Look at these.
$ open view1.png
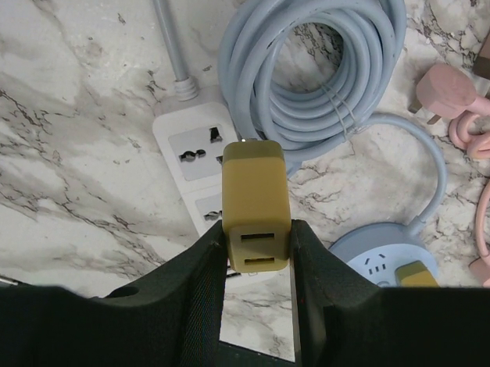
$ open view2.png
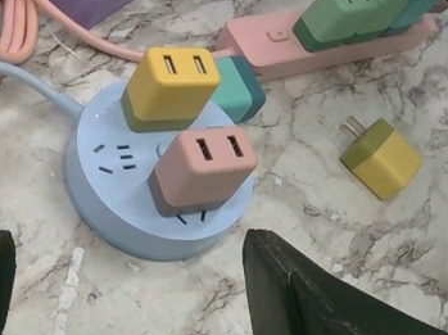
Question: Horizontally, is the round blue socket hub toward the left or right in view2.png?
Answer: Left.

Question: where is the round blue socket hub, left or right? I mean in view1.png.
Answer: Right.

